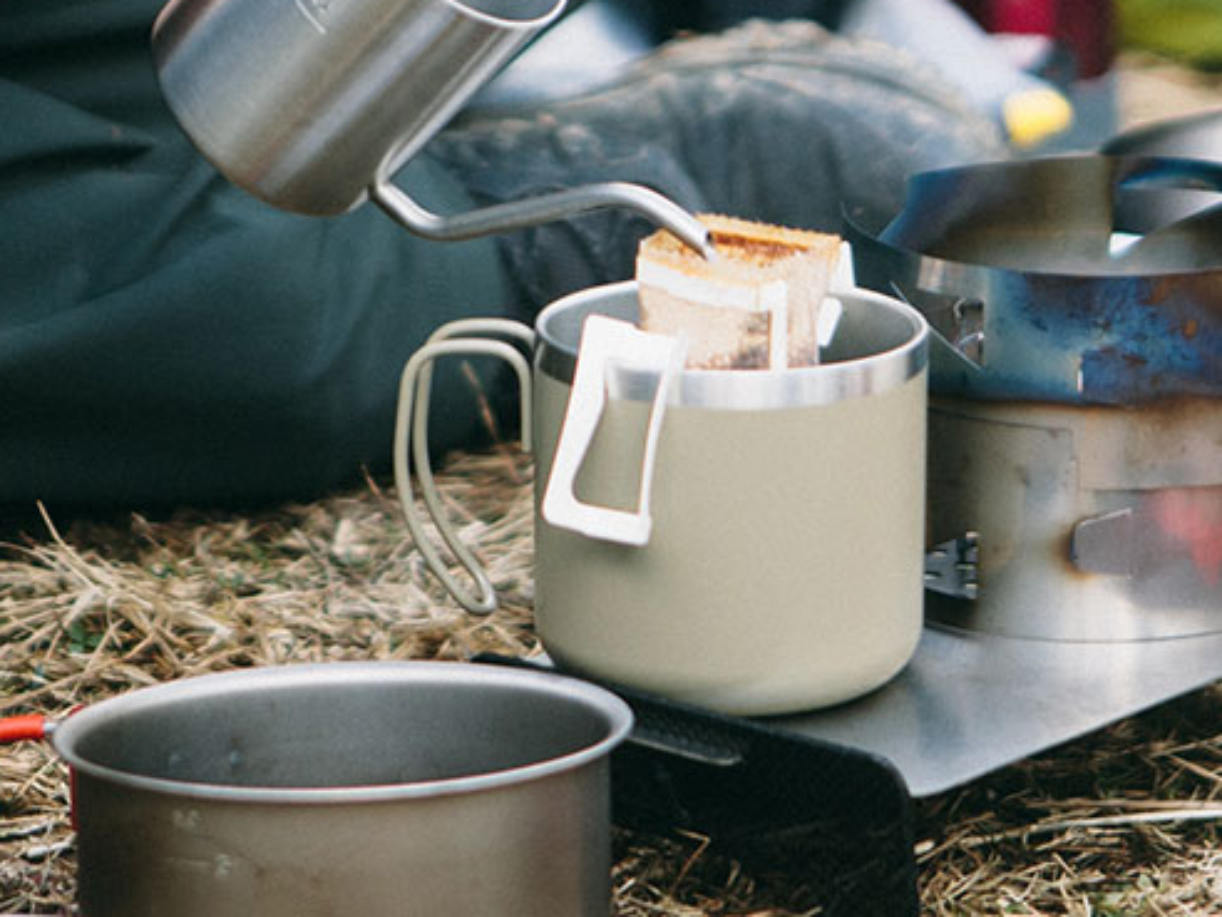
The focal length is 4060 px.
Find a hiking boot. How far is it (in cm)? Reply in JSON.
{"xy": [716, 142], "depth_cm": 158.7}
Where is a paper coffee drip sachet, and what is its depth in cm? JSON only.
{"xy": [743, 294], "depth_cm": 115.8}
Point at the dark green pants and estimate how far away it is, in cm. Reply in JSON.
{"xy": [65, 170], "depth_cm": 142.2}
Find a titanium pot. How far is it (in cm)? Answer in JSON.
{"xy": [361, 11], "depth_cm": 117.2}
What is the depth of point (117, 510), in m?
1.46
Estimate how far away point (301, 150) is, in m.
1.20
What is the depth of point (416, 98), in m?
1.19
